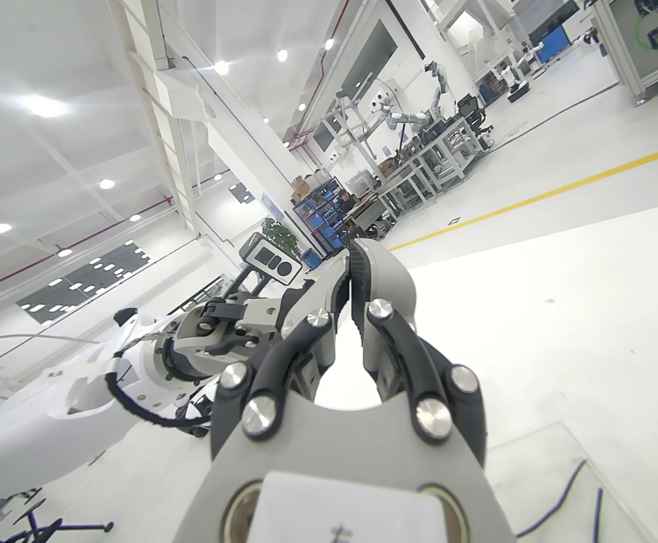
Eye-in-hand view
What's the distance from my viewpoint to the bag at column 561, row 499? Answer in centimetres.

~18.0 centimetres

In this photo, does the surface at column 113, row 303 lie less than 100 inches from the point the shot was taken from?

nope

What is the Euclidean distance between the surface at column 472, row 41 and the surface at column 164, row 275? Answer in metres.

~8.426 metres

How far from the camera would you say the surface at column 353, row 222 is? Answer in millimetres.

~4262 millimetres

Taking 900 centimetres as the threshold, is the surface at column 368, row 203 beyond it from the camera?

nope

